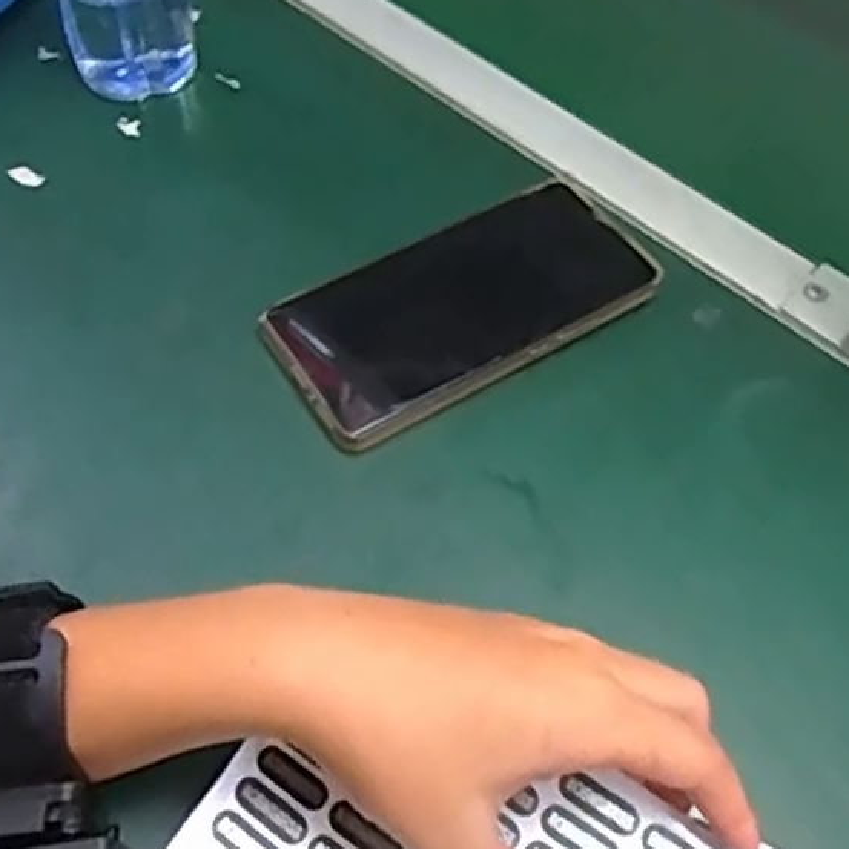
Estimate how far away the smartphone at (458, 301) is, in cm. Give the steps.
Edge pixels: (299, 395), (624, 234)
True size across the view ≈ 15.6 cm
Apparent size = √((624 − 299)² + (395 − 234)²) = 363 px
Focal length ≈ 1000 px
Depth = focal length × true size / apparent size = 1000 × 15.6 / 363 = 43.0 cm
